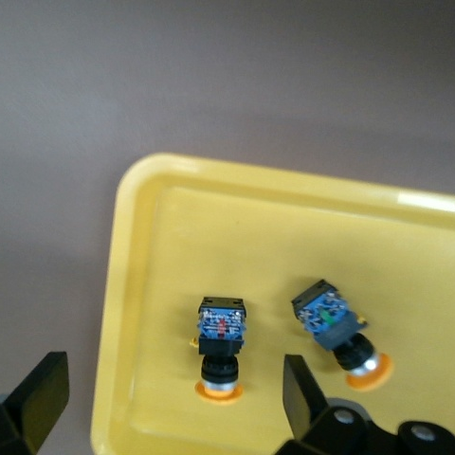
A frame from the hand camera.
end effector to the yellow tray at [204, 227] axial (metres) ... 0.133
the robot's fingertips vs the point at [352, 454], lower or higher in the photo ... higher
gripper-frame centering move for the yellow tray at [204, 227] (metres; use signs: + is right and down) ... (+0.013, -0.046)
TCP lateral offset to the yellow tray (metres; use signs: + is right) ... +0.013
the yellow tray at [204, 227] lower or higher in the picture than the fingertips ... higher
